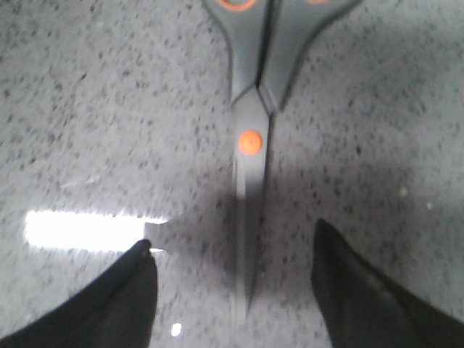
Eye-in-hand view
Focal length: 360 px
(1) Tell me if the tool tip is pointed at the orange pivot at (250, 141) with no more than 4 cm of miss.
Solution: Yes
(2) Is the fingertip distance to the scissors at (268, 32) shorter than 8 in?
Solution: Yes
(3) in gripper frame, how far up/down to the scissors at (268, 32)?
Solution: It's 0.070 m up in the gripper's frame.
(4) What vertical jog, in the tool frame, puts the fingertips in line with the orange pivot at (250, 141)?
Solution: You'd move 0.026 m up.
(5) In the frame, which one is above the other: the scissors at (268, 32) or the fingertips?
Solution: In the frame, the scissors at (268, 32) is above the fingertips.
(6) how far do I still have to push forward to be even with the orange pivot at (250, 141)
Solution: Looks like 0.052 m.
